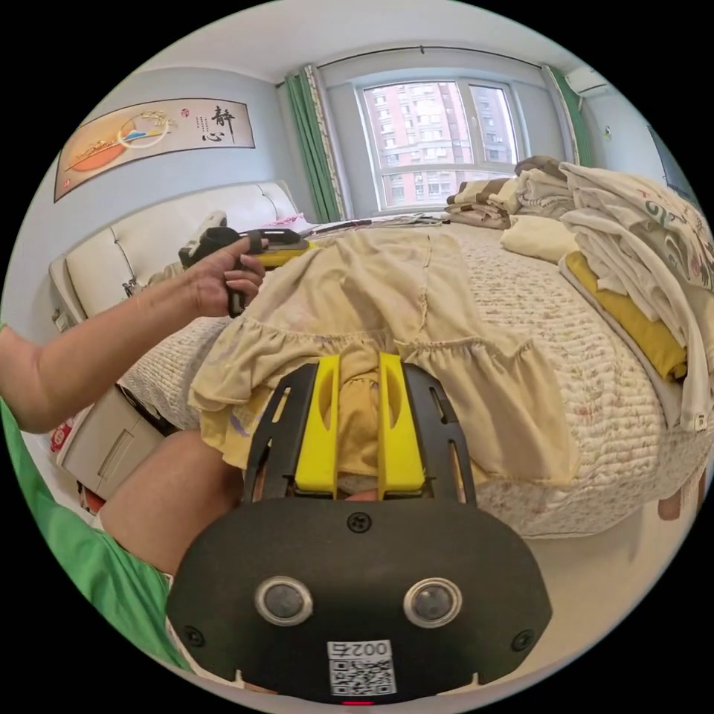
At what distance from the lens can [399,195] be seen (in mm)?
2152

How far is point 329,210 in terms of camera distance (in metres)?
2.219

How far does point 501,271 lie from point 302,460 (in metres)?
0.404

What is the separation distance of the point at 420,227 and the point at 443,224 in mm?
123

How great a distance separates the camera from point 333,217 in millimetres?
2261

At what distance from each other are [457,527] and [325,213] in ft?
9.797

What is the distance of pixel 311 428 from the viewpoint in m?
0.076

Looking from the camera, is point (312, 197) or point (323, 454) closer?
point (323, 454)

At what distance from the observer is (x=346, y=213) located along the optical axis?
2181 mm

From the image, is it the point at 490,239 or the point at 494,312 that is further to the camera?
the point at 490,239

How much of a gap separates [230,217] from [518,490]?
6.484 feet

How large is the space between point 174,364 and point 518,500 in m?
0.535

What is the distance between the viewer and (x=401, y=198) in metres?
2.175

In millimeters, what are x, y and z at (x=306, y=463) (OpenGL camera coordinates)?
(-18, -34, -65)

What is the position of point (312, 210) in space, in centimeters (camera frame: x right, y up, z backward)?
(-61.4, 195.6, -225.1)

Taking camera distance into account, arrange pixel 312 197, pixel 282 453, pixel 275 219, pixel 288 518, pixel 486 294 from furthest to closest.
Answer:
pixel 312 197 → pixel 275 219 → pixel 486 294 → pixel 282 453 → pixel 288 518

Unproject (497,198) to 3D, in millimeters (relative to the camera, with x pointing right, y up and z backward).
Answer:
(573, 681, -595)

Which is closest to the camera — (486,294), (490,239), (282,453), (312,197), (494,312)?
(282,453)

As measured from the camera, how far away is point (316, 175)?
1.916 m

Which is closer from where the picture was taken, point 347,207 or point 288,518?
point 288,518

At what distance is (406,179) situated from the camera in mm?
1981

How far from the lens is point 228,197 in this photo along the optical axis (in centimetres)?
117.9

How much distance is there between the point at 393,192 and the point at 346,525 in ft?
10.146
